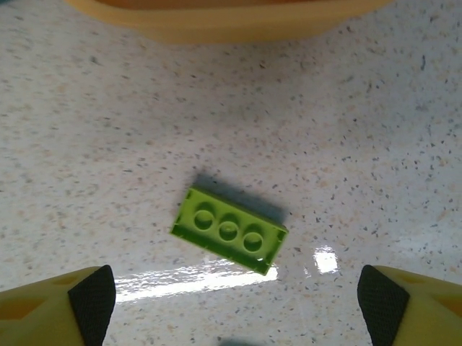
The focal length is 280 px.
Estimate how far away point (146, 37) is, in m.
0.162
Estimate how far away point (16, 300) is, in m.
0.070
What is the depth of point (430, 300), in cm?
6.5
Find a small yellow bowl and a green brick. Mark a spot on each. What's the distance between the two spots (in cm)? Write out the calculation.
Small yellow bowl: pixel (164, 21), depth ≈ 10.0 cm
Green brick: pixel (246, 238), depth ≈ 17.0 cm
Difference across the image ≈ 9.8 cm
Depth difference = 17.0 - 10.0 = 7.0 cm
Straight-line distance = sqrt(difference across the image^2 + depth difference^2) = sqrt(9.8^2 + 7.0^2) = 12.0 cm
